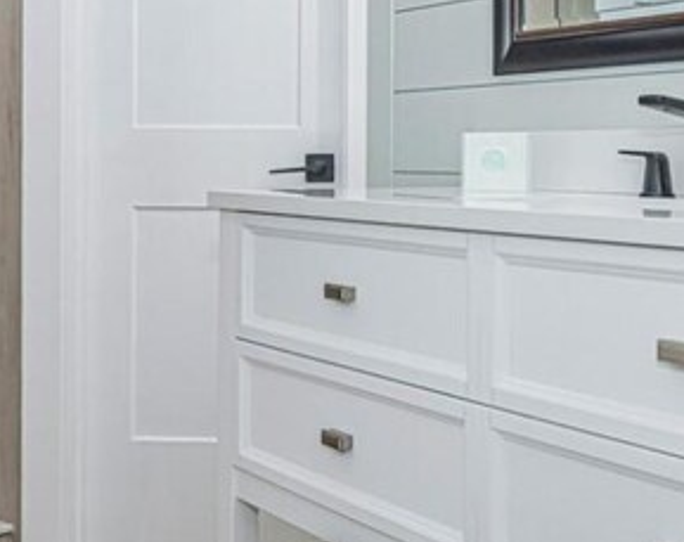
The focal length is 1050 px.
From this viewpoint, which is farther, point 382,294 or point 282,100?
point 282,100

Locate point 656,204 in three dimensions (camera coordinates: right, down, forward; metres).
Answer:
(0.41, -0.09, 1.33)

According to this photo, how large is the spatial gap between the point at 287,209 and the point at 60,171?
109 centimetres

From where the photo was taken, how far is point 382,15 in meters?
2.23

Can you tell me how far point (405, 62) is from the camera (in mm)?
2181

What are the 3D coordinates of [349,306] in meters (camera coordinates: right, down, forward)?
(0.01, 0.05, 1.43)

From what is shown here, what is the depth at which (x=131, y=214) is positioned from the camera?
2.52 meters

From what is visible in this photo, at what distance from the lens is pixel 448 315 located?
1262 mm

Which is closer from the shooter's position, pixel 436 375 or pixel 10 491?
pixel 436 375

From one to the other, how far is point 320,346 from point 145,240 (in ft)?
3.76

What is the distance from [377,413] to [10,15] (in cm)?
156

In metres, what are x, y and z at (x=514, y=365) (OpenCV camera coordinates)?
(0.20, 0.11, 1.18)

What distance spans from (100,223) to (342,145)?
624mm

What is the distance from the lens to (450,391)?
1261 millimetres

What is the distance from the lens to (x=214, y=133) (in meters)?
2.46

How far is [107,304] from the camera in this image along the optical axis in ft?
8.36

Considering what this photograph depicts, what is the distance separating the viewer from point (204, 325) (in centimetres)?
253

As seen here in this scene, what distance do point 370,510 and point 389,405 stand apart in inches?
5.9

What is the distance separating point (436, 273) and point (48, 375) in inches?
57.2

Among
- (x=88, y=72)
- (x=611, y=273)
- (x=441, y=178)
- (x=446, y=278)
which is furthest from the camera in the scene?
(x=88, y=72)

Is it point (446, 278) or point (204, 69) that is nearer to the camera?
point (446, 278)

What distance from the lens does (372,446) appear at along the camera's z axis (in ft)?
4.60

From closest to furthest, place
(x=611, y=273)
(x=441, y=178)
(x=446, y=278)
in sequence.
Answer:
(x=611, y=273) → (x=446, y=278) → (x=441, y=178)
